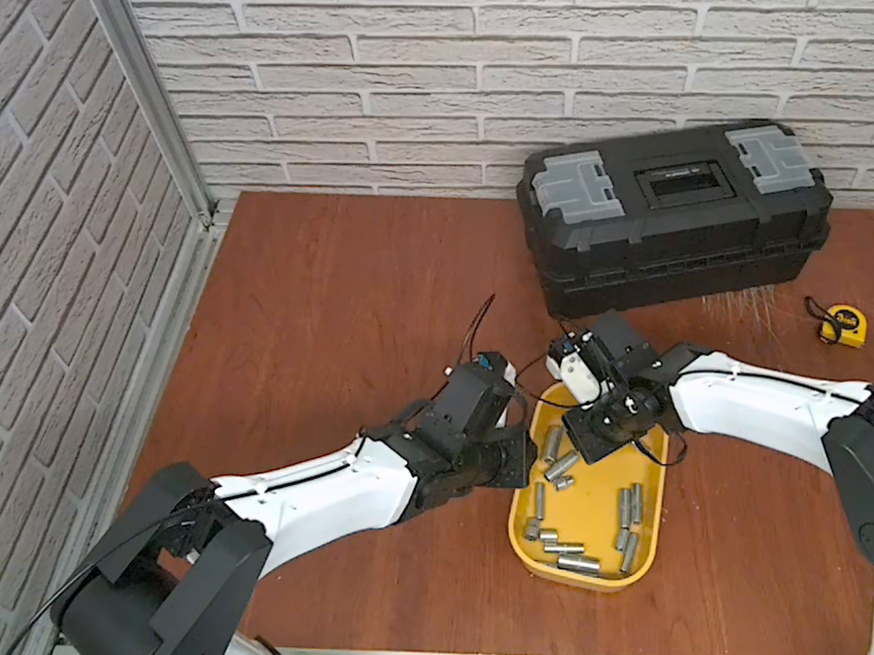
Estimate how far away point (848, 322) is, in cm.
106.2
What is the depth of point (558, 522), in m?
0.907
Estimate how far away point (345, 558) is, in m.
0.875
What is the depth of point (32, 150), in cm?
83.4
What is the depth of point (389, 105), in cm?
112.3
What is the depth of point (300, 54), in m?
1.055
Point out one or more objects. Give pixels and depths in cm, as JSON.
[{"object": "yellow tape measure", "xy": [842, 324], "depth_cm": 106.0}, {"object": "black plastic toolbox", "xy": [628, 226], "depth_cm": 97.4}]
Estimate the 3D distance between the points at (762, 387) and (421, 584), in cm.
47.4
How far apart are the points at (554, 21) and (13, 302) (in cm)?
73.3
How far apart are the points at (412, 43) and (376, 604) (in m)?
0.725
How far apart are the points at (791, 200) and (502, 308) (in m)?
0.434
